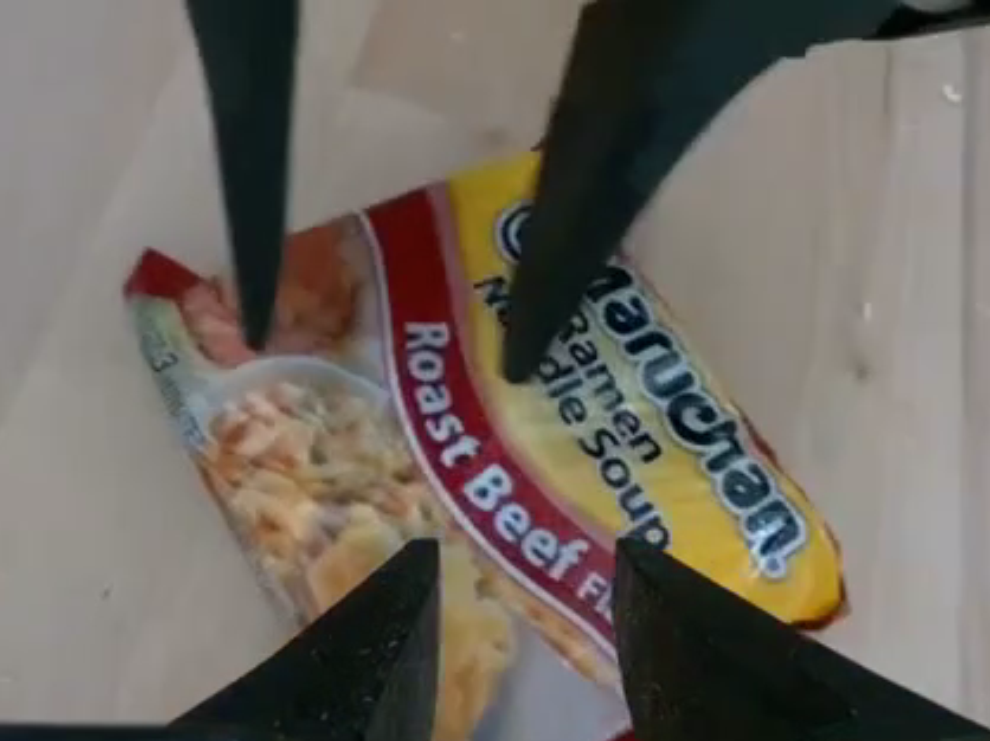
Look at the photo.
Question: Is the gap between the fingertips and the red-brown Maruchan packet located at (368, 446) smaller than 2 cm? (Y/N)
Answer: N.

